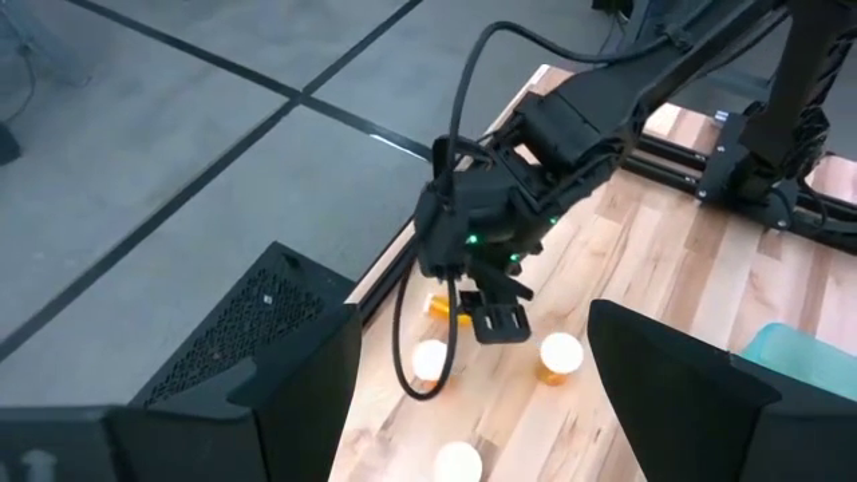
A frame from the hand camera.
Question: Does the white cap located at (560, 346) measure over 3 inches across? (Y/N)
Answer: N

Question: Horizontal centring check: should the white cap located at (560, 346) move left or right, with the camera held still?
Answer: left

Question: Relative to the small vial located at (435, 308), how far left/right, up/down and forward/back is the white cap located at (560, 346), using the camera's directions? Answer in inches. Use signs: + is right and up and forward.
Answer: (5.4, -1.0, -4.0)

